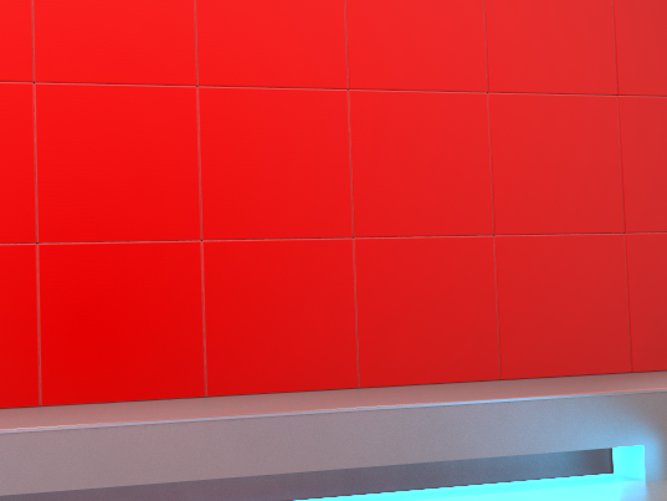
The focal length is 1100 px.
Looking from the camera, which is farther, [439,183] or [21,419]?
[439,183]

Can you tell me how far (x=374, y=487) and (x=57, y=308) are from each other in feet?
3.79

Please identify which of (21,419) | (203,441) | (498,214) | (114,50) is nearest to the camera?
(203,441)

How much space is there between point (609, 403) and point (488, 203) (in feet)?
3.36

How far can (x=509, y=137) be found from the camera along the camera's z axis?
3821mm

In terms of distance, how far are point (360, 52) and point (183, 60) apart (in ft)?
1.94

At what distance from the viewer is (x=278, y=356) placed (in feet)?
11.8

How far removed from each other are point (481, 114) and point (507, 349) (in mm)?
819

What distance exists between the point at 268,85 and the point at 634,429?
1613 mm

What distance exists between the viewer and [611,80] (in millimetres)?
3921

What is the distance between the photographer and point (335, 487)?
3.00 meters

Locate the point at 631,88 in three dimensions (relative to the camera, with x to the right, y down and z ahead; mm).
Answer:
(1082, -587, 3937)

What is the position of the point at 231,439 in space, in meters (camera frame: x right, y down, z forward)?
(-0.25, 0.47, 2.75)

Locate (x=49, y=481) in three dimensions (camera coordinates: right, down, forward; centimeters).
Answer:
(-67, 55, 265)

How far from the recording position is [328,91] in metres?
3.69

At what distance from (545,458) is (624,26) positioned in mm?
1690

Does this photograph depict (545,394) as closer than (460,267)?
Yes

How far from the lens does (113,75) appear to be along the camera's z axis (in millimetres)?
3549

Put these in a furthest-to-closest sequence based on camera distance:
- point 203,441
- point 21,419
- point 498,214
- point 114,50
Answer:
point 498,214 > point 114,50 > point 21,419 > point 203,441

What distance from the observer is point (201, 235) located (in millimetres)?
3573

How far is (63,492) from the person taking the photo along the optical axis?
285 centimetres

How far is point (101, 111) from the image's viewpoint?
3.53m
